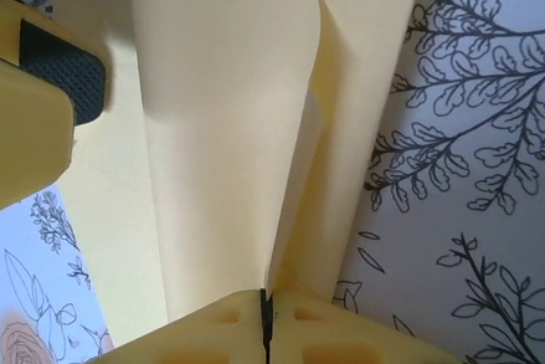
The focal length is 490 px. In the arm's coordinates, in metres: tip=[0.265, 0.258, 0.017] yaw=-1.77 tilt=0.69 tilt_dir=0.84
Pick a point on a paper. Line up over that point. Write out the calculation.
Paper: at (503, 244)
Going straight down, the gripper lands at: (282, 302)
Gap right in the picture: about 0.040 m
Gap up in the picture: about 0.020 m
Picture right, in the arm's axes = (cos(yaw), sin(yaw)) = (cos(-1.77), sin(-1.77)) = (-0.198, -0.980)
Picture up, in the arm's axes = (-sin(yaw), cos(yaw)) = (0.980, -0.198)
Move = gap right * picture right + gap up * picture up = 0.040 * (-0.198, -0.980) + 0.020 * (0.980, -0.198) = (0.012, -0.043) m
Target = tip + move = (0.265, 0.258) + (0.012, -0.043) = (0.277, 0.215) m
Length of the move = sqrt(0.012^2 + (-0.043)^2) = 0.045 m
Already lined up (within 0.02 m)? 0.045 >= 0.02, so no
